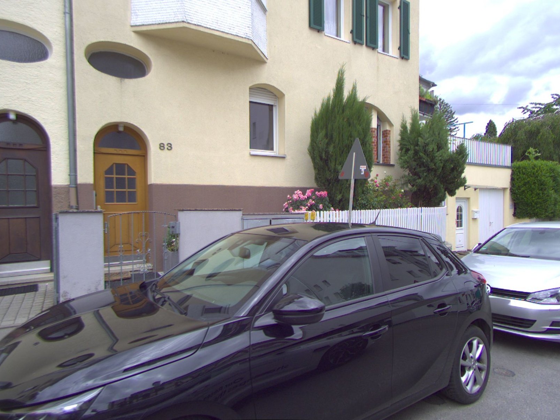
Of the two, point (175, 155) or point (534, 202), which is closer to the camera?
point (175, 155)

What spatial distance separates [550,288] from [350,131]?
4859 millimetres

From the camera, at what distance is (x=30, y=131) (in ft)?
19.6

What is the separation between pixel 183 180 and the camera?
7120mm

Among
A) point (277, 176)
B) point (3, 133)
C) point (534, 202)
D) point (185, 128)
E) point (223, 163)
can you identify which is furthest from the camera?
point (534, 202)

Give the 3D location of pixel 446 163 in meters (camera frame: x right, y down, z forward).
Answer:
(4.46, -1.20, 9.38)

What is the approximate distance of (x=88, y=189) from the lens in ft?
20.0

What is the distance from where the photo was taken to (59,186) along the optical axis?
19.6 feet

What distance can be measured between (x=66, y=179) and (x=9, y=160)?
3.11ft

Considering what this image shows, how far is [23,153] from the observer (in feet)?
19.4

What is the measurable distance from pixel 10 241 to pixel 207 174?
12.1 feet

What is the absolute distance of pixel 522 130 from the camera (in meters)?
17.5

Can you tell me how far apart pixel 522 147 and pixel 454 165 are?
35.2 feet

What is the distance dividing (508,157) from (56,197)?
19790 mm

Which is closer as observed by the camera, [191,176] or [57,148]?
[57,148]

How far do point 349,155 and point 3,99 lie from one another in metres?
5.97

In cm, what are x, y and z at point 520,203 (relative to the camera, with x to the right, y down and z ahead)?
(1033, -25, 1508)

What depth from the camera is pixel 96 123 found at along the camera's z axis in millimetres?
6199

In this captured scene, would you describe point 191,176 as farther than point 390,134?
No

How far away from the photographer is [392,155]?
1062cm

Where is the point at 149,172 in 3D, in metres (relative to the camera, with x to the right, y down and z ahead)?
(-2.56, -0.70, 6.73)

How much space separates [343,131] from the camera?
307 inches

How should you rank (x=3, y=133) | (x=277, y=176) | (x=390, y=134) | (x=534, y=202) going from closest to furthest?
(x=3, y=133) < (x=277, y=176) < (x=390, y=134) < (x=534, y=202)
